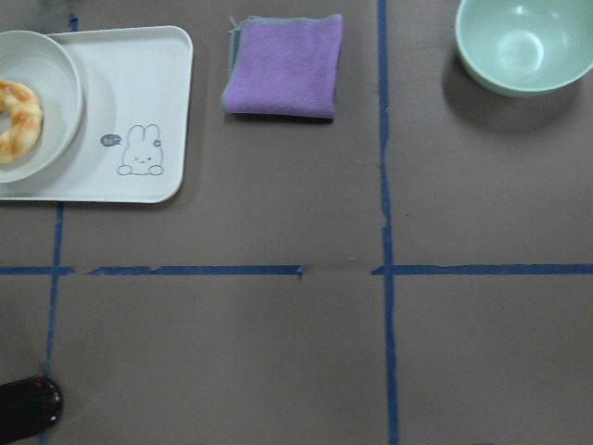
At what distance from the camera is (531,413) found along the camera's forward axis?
1.317 feet

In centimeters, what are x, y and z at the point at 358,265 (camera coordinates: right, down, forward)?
(6.4, 4.7, 45.2)

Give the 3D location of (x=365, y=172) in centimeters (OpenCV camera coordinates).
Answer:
(7.4, -5.2, 46.5)

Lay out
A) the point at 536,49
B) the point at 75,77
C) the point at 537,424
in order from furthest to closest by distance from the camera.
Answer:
the point at 75,77 > the point at 536,49 > the point at 537,424

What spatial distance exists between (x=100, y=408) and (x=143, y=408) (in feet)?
0.173

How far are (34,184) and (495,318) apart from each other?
556 millimetres

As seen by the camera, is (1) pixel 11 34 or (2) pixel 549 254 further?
(1) pixel 11 34

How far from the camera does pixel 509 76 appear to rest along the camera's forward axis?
0.444 m

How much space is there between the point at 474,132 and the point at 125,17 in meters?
0.454

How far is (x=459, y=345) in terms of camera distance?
422mm

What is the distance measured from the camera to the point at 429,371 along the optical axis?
0.423 metres

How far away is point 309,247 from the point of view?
46.4 centimetres

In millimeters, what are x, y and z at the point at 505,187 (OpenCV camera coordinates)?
(211, -34, 436)

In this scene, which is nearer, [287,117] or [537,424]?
[537,424]

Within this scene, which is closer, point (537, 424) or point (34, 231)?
point (537, 424)

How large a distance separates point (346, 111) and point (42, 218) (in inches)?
15.54

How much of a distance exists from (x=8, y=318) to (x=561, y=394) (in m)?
0.614

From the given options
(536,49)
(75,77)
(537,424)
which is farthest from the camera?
(75,77)

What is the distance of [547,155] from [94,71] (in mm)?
539

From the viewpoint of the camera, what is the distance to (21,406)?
0.456 meters

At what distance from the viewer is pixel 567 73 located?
40.9 centimetres

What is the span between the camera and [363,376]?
17.07 inches

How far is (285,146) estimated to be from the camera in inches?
19.14
